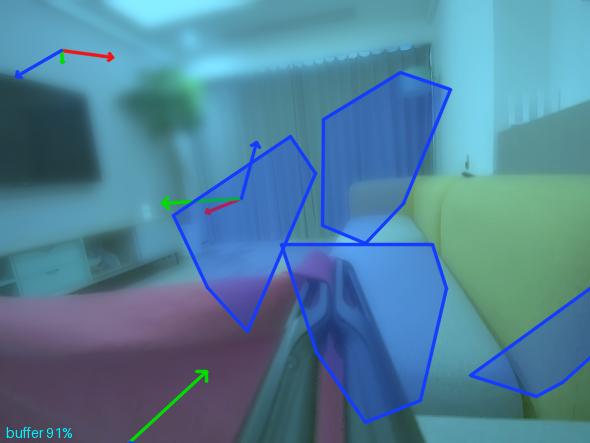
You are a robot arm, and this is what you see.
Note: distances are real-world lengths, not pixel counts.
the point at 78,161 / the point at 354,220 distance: 221cm.
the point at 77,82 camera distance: 269cm.
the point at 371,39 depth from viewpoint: 338cm.
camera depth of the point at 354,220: 256cm.
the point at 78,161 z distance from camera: 250cm.
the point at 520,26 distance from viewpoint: 143cm.
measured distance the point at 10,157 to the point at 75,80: 97cm.
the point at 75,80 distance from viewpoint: 268cm.
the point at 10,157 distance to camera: 204cm.
